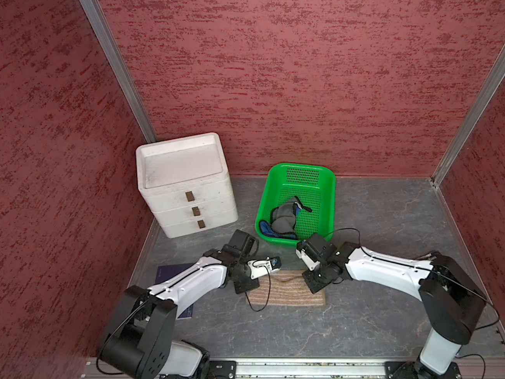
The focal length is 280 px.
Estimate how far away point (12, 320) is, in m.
0.57
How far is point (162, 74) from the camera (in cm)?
91.6
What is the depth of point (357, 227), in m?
1.10
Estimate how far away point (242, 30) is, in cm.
81.3
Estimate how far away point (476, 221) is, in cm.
102.3
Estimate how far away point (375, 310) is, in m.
0.87
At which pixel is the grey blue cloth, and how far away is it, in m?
(283, 218), 1.007 m
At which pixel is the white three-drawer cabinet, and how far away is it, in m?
(186, 181), 0.880 m
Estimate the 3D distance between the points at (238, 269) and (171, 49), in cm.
69.4
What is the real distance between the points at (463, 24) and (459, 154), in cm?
48.4
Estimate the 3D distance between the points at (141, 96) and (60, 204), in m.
0.48
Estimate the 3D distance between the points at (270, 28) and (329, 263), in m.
0.68
